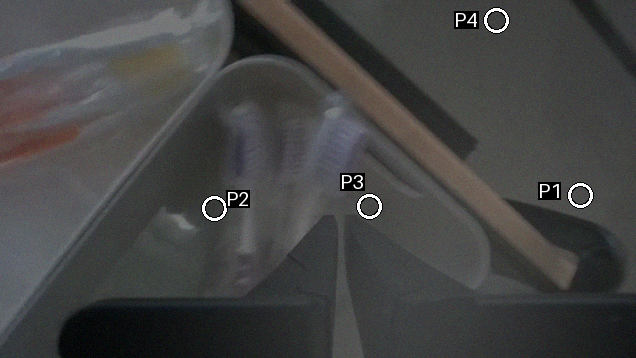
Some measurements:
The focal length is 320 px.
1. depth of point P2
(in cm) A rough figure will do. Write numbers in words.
Eighteen centimetres.
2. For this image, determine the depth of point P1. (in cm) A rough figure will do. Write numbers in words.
Ninety-two centimetres.
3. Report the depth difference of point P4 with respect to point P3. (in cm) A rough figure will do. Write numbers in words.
Sixty-four centimetres.
